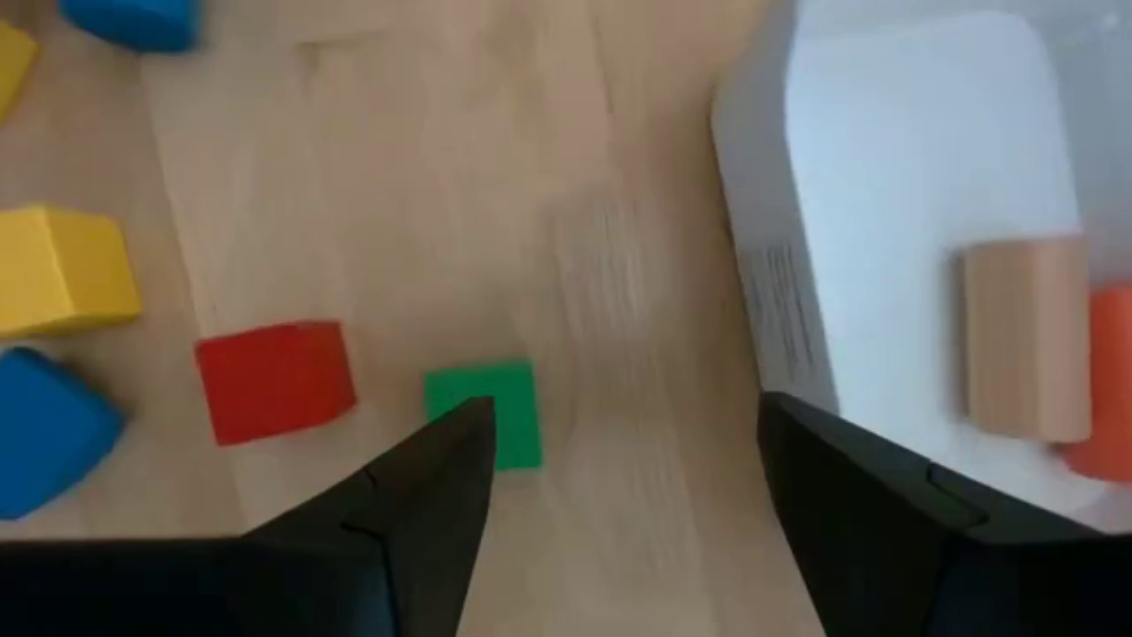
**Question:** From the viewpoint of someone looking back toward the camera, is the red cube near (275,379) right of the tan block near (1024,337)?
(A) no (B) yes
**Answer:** B

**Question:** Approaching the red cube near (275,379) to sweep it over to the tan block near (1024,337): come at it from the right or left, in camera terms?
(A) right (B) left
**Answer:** B

